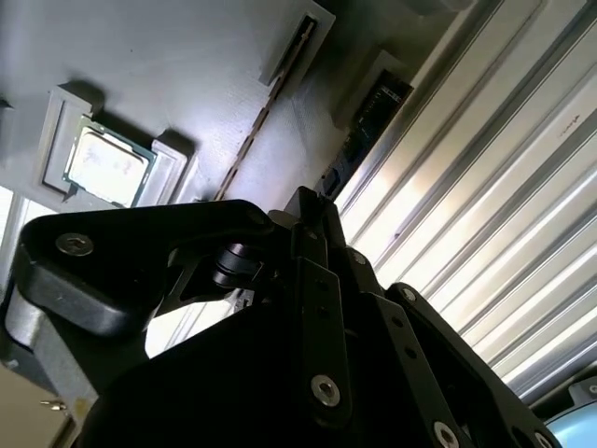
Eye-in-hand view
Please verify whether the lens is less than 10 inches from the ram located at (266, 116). Yes
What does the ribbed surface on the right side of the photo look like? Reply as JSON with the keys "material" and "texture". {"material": "metal", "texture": "parallel grooves"}
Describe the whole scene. A black mechanical gripper with visible screws fills the lower middle of the view. Beyond it is a grey plate with holders for computer parts, including a square chip with a shiny metal top and some thin, strip-shaped parts. A shiny, grooved metal surface runs along the right side.
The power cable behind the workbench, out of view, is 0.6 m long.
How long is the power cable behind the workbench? The power cable is 0.6 m long.
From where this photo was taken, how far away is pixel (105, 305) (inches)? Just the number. 2.7
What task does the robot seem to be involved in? Handling computer components
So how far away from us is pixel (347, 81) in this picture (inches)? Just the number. 6.5
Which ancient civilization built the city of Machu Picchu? The Inca civilization built Machu Picchu.
